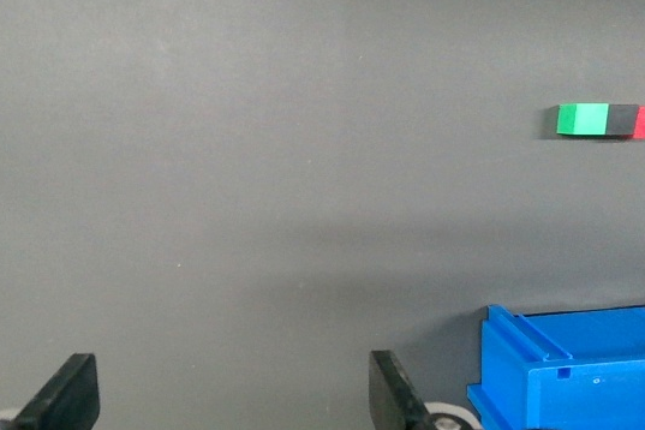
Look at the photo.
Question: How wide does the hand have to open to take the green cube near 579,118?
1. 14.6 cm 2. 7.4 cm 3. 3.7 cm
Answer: 3.

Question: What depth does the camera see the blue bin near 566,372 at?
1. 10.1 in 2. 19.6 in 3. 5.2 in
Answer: 2.

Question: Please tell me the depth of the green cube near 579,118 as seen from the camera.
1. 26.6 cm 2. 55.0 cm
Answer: 2.

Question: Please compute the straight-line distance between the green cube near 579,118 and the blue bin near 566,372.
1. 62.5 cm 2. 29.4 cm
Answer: 2.

